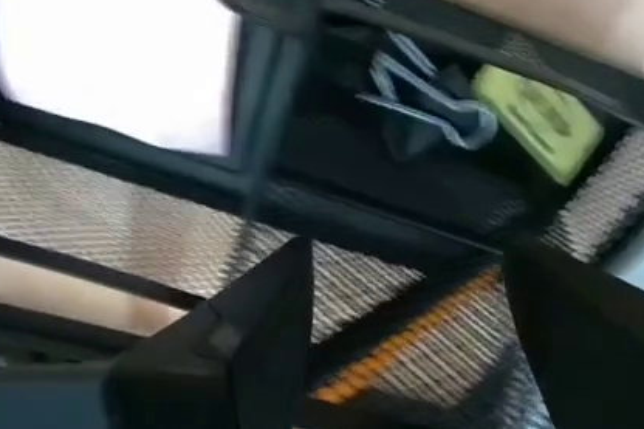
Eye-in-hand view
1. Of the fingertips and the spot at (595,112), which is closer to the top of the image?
the spot at (595,112)
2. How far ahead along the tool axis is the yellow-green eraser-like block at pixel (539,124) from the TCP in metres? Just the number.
0.037
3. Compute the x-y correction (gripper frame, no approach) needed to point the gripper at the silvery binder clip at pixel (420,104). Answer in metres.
right 0.007, then up 0.022
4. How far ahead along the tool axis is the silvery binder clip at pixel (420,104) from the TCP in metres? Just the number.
0.045
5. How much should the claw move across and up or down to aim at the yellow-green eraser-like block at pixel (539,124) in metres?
right 0.040, then up 0.018
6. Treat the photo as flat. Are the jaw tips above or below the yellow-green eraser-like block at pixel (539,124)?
below
